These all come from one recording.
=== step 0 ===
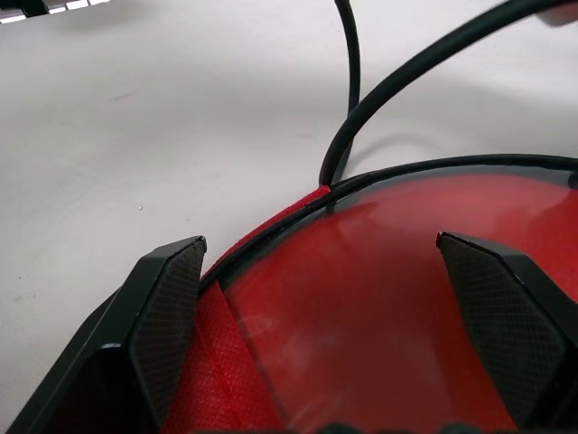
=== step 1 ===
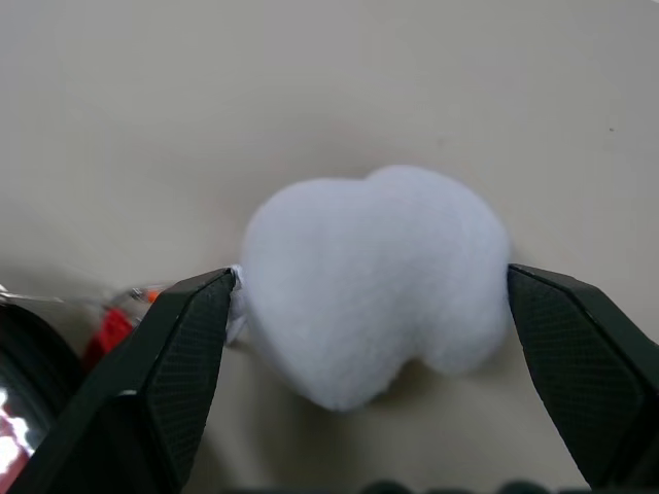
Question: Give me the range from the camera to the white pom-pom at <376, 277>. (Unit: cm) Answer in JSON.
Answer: {"estimate_cm": 8.5}

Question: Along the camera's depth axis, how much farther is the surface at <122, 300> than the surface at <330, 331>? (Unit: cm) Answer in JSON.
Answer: {"estimate_cm": 3.1}

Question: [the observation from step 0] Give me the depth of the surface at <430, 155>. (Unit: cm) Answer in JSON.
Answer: {"estimate_cm": 14.8}

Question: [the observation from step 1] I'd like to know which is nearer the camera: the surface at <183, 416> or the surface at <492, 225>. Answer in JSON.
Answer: {"estimate": "surface at <183, 416>"}

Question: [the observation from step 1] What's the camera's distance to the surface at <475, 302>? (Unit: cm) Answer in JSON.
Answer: {"estimate_cm": 8.8}

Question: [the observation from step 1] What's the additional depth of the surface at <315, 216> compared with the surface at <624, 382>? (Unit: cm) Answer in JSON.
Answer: {"estimate_cm": 2.8}

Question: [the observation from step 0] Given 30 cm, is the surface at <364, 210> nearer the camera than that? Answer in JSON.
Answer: {"estimate": true}

